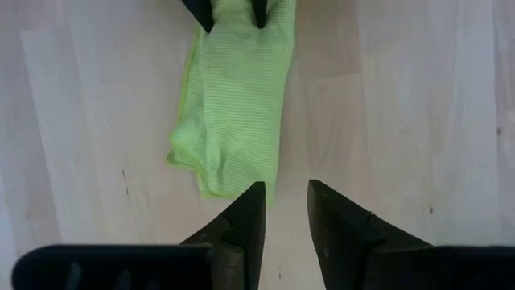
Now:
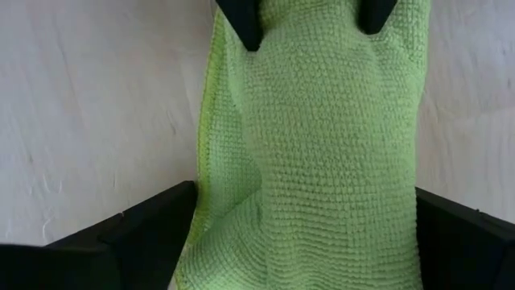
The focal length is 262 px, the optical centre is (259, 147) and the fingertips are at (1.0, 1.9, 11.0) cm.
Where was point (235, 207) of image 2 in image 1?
[194, 107]
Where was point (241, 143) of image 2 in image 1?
[200, 85]
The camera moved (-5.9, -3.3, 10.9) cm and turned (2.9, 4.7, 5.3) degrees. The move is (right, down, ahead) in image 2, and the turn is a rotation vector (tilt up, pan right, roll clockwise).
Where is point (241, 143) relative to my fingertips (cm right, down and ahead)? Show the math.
In image 1: (200, 85)
Lens distortion: small
With the camera's turn undone = (200, 85) rotated by (-2.9, -4.7, -5.3) degrees = (173, 104)
Disparity in x = 173 - 241 = -68 px
Pixels from centre = 173 - 259 = -86 px
Depth = (focal length * move right - pixels from centre * move ahead) / disparity = (262 * (-5.9) - (-86) * 10.9) / (-68) = (-1545.8 - (-937.4)) / (-68) = -608.4 / (-68) = 8.9 cm
Right of the camera = (x - centre x) * depth / focal length = (241 - 259) * 8.9 / 262 = -0.6 cm
Down from the camera = (y - centre y) * depth / focal length = (143 - 147) * 8.9 / 262 = -0.1 cm
From the fingertips = (right, down, depth) - fingertips = (-0.6, -0.1, 8.9) - (1.0, 1.9, 11.0) = (-1.6, -2.0, -2.1) cm
Between the fingers? no
